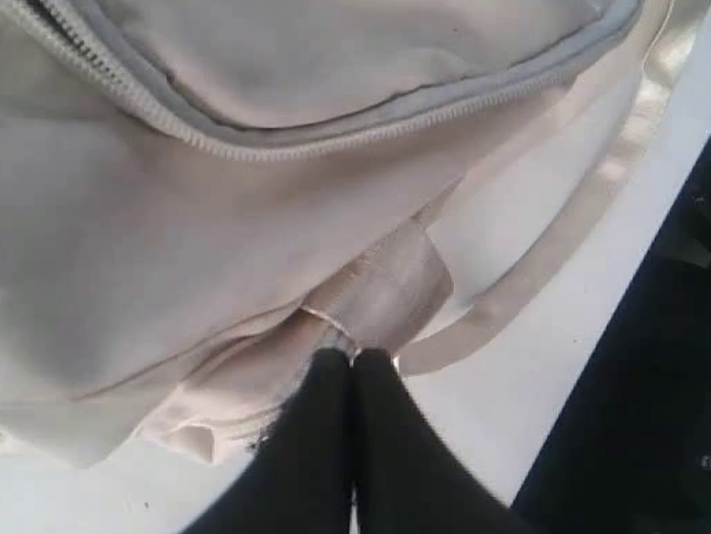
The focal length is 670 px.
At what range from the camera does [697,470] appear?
411 mm

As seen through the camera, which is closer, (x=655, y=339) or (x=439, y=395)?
(x=439, y=395)

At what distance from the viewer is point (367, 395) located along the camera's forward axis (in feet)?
0.32

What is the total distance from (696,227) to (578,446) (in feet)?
0.81

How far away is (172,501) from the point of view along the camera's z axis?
306 mm

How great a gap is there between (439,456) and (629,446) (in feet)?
1.32

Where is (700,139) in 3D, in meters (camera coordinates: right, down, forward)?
(0.216, -0.080, 0.429)

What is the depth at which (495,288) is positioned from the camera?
1.212 feet

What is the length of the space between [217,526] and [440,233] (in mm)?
301

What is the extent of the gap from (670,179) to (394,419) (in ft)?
1.25

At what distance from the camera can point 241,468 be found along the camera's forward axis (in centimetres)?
31.4

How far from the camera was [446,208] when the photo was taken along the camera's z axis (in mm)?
364

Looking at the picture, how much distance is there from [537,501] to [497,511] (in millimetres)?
382

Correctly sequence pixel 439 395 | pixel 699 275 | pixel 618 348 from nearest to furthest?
pixel 439 395, pixel 618 348, pixel 699 275

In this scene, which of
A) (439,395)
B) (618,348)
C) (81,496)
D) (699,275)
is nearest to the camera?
(81,496)

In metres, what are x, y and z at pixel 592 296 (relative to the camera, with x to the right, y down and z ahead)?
(0.134, 0.016, 0.390)

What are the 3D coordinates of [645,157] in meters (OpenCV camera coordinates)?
(0.175, -0.066, 0.411)

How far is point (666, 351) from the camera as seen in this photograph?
466 millimetres

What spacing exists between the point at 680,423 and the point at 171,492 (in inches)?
11.70

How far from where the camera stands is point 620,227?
0.40 meters

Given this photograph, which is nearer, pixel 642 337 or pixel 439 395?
pixel 439 395

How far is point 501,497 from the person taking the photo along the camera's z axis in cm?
36.9

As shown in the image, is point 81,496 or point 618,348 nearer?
point 81,496
